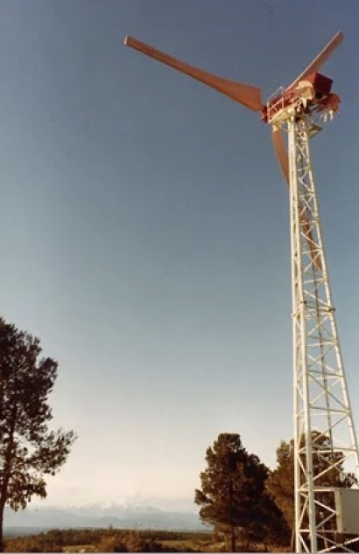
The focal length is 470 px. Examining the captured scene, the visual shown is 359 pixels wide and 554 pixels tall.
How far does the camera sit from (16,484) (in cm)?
2109

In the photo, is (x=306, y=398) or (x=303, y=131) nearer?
(x=306, y=398)

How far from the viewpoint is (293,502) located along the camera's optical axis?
33875mm

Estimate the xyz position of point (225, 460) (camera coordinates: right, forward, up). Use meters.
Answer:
(3.91, 40.31, -15.62)

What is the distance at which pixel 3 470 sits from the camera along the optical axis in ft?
68.3

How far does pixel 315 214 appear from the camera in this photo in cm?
2014

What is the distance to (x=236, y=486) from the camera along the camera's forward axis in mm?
39531

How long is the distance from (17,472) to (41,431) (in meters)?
1.98

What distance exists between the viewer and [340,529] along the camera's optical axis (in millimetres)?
15633

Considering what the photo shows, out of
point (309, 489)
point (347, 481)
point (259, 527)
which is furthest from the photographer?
point (259, 527)

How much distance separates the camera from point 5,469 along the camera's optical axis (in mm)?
20828

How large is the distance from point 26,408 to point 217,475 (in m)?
23.5

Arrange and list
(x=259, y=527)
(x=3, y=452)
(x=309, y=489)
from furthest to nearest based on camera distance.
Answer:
(x=259, y=527) > (x=3, y=452) > (x=309, y=489)

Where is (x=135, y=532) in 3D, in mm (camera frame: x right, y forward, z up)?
(-3033, 32469, -17566)

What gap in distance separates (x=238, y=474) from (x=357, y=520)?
25338 mm

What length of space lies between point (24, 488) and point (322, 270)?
53.2 feet

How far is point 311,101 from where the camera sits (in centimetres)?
2092

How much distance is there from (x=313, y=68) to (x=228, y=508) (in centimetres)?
3339

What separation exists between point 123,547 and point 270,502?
15.6 metres

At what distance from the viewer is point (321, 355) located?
1798 centimetres

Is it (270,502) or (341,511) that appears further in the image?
(270,502)

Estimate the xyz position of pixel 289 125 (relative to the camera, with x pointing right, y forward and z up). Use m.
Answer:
(4.99, 21.50, 6.90)

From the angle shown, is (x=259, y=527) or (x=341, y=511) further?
(x=259, y=527)
